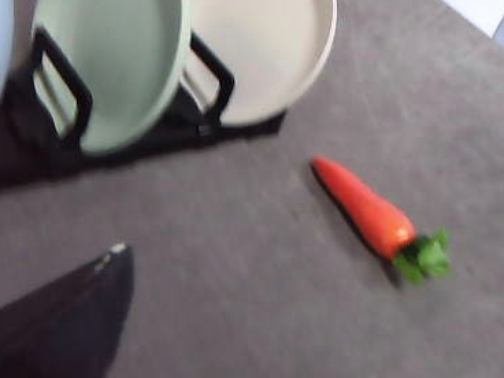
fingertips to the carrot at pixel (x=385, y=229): 17.2in
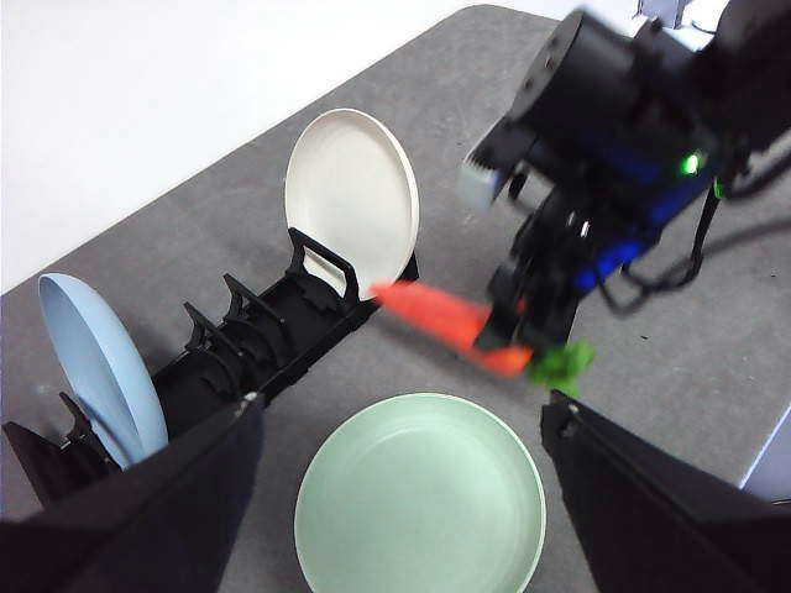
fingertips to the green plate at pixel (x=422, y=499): 14.5in
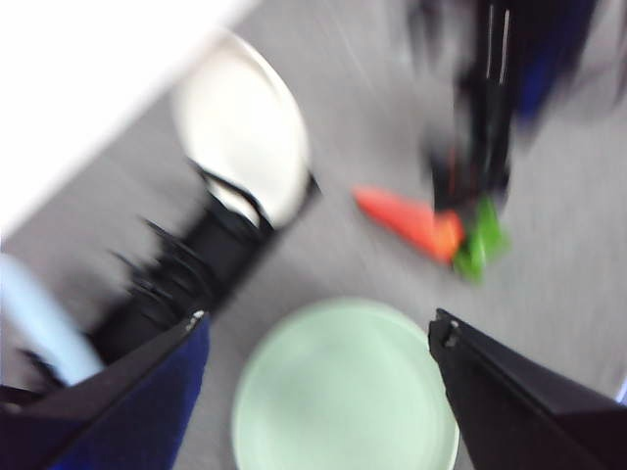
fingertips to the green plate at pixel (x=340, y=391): 12.2in
